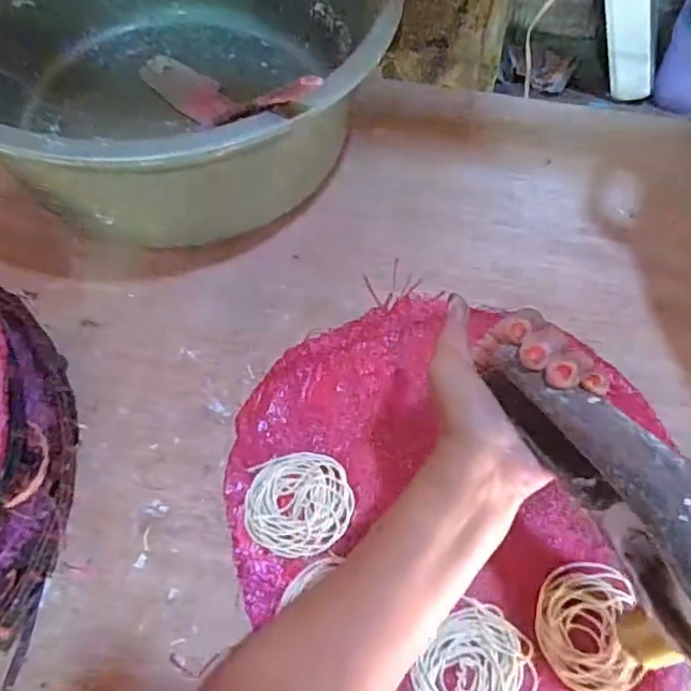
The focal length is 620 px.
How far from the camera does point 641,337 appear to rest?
536mm

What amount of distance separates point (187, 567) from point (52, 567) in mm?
93

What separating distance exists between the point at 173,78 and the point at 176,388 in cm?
38.5

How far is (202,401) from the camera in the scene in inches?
19.98

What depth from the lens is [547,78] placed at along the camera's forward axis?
0.805m

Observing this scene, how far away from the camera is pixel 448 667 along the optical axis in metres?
0.414

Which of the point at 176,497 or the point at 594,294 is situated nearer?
the point at 176,497

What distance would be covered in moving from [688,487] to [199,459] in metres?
0.336

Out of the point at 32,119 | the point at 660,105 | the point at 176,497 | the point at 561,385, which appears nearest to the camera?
the point at 561,385

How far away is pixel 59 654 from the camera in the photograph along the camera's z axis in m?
0.423

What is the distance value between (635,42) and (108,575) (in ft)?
2.569

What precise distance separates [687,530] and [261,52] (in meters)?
0.662

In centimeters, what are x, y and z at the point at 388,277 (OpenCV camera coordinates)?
(4.0, -6.3, 57.0)

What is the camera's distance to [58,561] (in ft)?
1.454

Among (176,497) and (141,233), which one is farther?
(141,233)

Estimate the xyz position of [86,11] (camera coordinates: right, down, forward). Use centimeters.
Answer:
(-28.3, -36.6, 66.6)

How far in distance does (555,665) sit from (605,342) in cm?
25.8

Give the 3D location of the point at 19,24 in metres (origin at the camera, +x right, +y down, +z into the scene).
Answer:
(-0.330, -0.327, 0.620)

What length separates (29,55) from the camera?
2.082ft

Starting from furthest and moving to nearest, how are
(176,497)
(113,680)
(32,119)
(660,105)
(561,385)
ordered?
(660,105), (32,119), (176,497), (113,680), (561,385)

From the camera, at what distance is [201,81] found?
693 mm

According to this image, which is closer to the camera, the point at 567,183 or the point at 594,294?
the point at 594,294

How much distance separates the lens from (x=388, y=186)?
64.5cm
